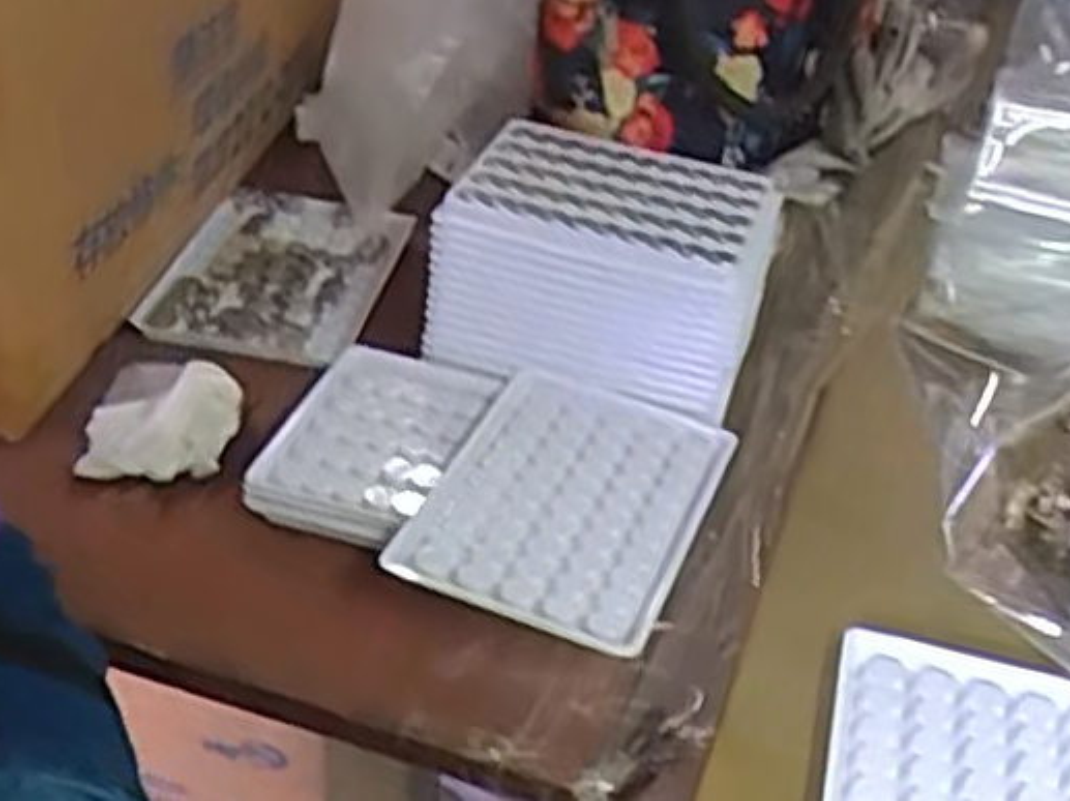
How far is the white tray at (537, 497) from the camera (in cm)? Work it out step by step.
Endpoints: (444, 470), (686, 558)
True span ≈ 9.4 cm
Span in the image = sqrt((686 - 444)^2 + (558 - 470)^2) = 258 px
Focal length ≈ 1350 px
Distance = focal length * true span / span in the image = 1350 * 9.4 / 258 = 49.2 cm
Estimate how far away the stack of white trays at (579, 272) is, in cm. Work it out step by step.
Endpoints: (430, 227), (760, 305)
True span ≈ 14.3 cm
Span in the image = sqrt((760 - 430)^2 + (305 - 227)^2) = 339 px
Distance = focal length * true span / span in the image = 1350 * 14.3 / 339 = 56.9 cm
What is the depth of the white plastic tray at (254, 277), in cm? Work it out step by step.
Endpoints: (129, 322), (414, 219)
True span ≈ 13.8 cm
Span in the image = sqrt((414 - 129)^2 + (322 - 219)^2) = 303 px
Distance = focal length * true span / span in the image = 1350 * 13.8 / 303 = 61.5 cm
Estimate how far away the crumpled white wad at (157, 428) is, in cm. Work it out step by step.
Endpoints: (85, 426), (241, 424)
True span ≈ 5.9 cm
Span in the image = sqrt((241 - 85)^2 + (426 - 424)^2) = 156 px
Distance = focal length * true span / span in the image = 1350 * 5.9 / 156 = 51.1 cm
